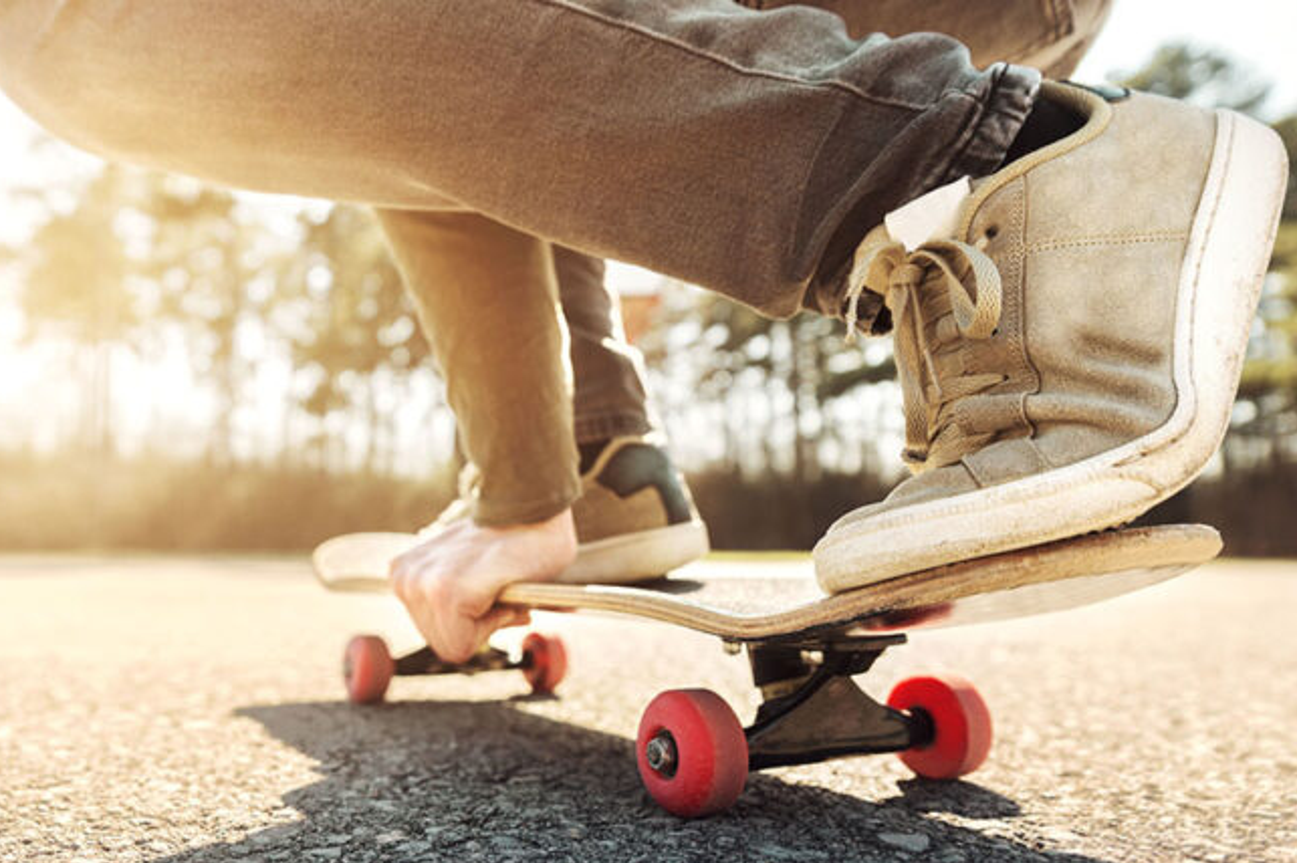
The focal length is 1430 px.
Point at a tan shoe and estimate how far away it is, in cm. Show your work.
Location: (1066, 333)
Opposite edges: (848, 587), (1231, 111)
Apparent size = √((1231 - 848)² + (587 - 111)²) = 611 px
True size ≈ 30.1 cm
Depth = focal length × true size / apparent size = 1430 × 30.1 / 611 = 70.4 cm
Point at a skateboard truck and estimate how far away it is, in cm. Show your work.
Location: (424, 662)
Opposite edges: (343, 670), (565, 660)
Apparent size = √((565 - 343)² + (670 - 660)²) = 222 px
True size ≈ 20.6 cm
Depth = focal length × true size / apparent size = 1430 × 20.6 / 222 = 132.7 cm
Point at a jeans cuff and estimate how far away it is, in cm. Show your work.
Location: (997, 121)
Opposite edges: (949, 182), (1027, 67)
Apparent size = √((1027 - 949)² + (182 - 67)²) = 139 px
True size ≈ 7.0 cm
Depth = focal length × true size / apparent size = 1430 × 7.0 / 139 = 72.0 cm
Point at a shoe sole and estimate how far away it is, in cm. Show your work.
Location: (1142, 458)
Opposite edges: (852, 587), (1287, 164)
Apparent size = √((1287 - 852)² + (587 - 164)²) = 607 px
True size ≈ 28.9 cm
Depth = focal length × true size / apparent size = 1430 × 28.9 / 607 = 68.1 cm
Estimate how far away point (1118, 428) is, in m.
0.667
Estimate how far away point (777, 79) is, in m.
0.724
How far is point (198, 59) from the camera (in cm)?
79.7
